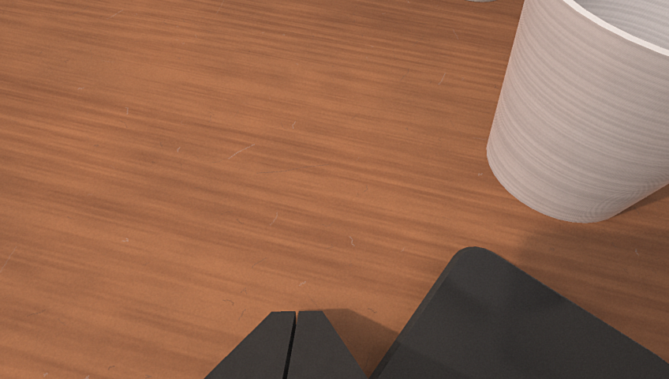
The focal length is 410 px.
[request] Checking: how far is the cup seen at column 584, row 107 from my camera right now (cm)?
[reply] approx. 11.9 cm
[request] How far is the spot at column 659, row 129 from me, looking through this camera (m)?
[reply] approx. 0.111 m
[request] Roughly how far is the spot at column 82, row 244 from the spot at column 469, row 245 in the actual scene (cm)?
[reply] approx. 13.7 cm
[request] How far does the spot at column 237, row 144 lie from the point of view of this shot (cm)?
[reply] approx. 17.4 cm
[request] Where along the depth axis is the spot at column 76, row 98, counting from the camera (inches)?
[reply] approx. 7.2 in
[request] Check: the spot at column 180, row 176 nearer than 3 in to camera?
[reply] no
